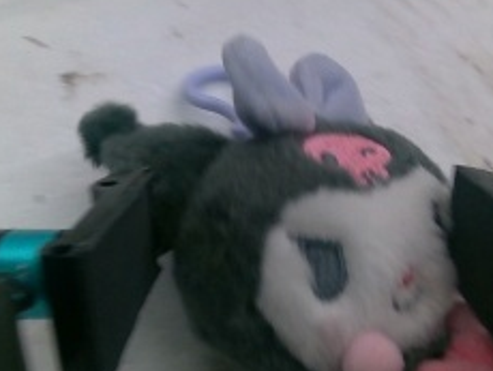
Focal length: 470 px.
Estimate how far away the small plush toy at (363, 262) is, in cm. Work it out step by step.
True span ≈ 5.2 cm
Opposite edges: (219, 350), (446, 212)
Span in pixels = √((446 - 219)² + (350 - 212)²) = 266 px
Depth = focal length · true span / span in pixels = 470 · 5.2 / 266 = 9.2 cm
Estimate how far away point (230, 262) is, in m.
0.08
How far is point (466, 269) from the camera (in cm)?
8.8
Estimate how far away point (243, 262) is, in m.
0.08
